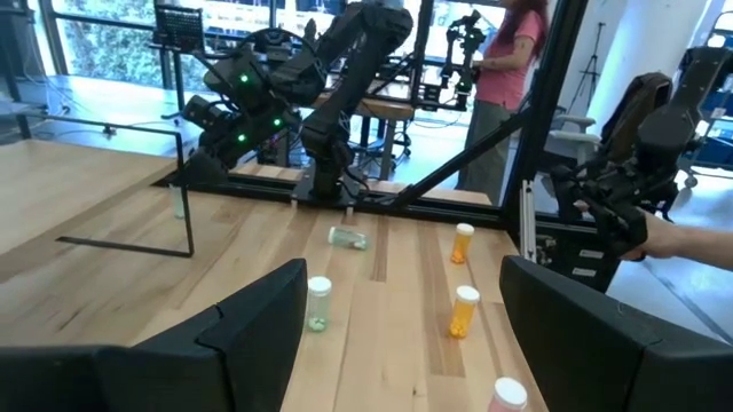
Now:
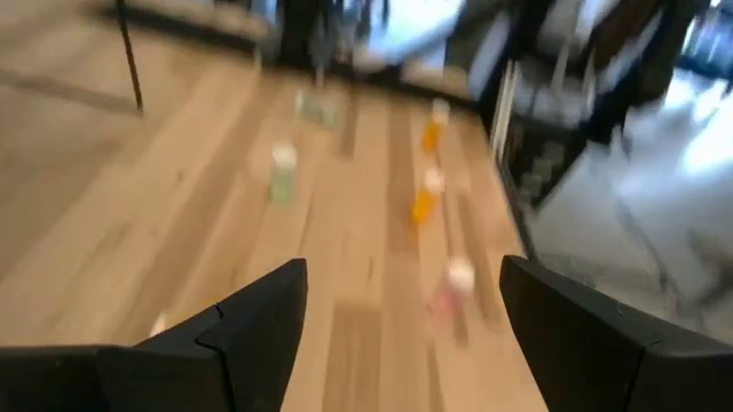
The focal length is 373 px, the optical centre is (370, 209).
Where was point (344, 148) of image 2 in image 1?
[376, 270]
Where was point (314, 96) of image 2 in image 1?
[345, 228]
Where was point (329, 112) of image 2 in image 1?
[360, 241]
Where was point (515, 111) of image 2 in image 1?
[540, 221]
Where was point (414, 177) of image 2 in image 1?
[448, 290]
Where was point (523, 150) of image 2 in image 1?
[558, 254]
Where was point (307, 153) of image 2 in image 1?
[341, 279]
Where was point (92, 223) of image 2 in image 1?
hidden
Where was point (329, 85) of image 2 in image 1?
[358, 217]
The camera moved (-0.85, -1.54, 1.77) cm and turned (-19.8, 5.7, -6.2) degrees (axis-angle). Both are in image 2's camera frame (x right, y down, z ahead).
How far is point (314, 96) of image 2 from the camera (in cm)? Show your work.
Same point in image 1: (345, 228)
Lens distortion: small
With the camera's turn undone = (345, 228) rotated by (19.8, -5.7, 6.2) degrees = (310, 90)
Shift in y = 90 − 96 = -6 px, too small to triangulate
Depth ≈ 61.6 cm
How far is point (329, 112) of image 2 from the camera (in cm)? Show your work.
Same point in image 1: (360, 241)
Lens distortion: small
With the camera's turn undone = (360, 241) rotated by (19.8, -5.7, 6.2) degrees = (325, 106)
Shift in y = 106 − 112 = -6 px, too small to triangulate
Depth ≈ 57.5 cm
